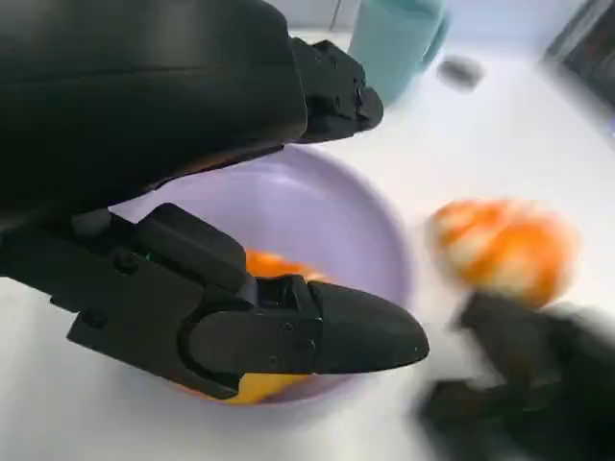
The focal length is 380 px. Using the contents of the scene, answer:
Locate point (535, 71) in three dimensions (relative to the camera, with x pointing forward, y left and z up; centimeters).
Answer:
(51.4, -30.6, 22.2)

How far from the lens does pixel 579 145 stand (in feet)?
1.382

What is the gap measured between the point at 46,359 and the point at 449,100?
0.443 m

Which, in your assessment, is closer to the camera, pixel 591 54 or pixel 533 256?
pixel 533 256

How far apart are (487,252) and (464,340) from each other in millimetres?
62

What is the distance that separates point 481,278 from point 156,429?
8.62 inches

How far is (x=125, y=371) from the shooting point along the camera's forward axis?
0.215 m

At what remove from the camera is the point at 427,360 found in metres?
0.243

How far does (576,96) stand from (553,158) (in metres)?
0.163

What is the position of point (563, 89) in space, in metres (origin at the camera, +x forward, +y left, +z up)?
(0.495, -0.332, 0.189)

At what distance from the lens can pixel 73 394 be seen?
0.204 metres

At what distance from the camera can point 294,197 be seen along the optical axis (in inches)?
11.70

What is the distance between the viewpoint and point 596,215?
353mm

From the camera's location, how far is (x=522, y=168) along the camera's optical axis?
378 millimetres

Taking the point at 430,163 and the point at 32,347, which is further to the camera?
the point at 430,163

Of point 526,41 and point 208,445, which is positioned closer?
point 208,445

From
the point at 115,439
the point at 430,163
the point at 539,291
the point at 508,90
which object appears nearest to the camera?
the point at 115,439

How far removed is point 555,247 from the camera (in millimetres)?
251

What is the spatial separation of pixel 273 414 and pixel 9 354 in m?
0.153

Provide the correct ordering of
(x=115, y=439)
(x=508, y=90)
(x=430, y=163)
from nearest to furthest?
(x=115, y=439), (x=430, y=163), (x=508, y=90)

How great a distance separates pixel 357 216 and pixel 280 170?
2.90 inches

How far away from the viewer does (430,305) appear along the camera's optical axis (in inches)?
10.53

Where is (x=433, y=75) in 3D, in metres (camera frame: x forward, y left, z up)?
(0.466, -0.150, 0.195)
